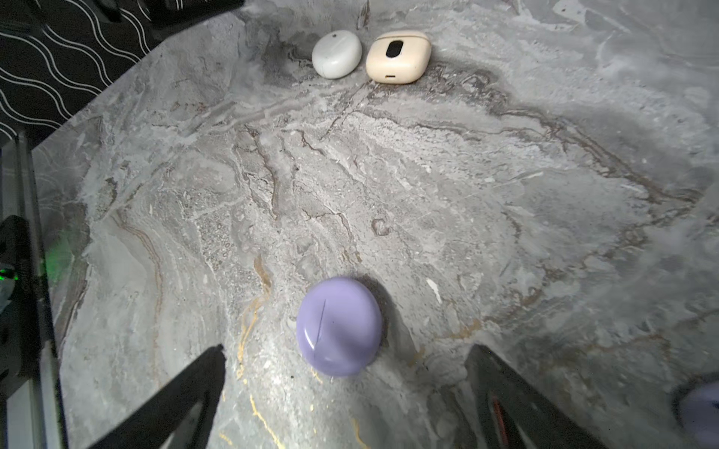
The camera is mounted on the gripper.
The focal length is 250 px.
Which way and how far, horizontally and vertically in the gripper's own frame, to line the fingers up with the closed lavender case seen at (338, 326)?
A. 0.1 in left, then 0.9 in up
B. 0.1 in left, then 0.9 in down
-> B.
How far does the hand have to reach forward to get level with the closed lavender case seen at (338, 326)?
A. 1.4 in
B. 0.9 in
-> A.
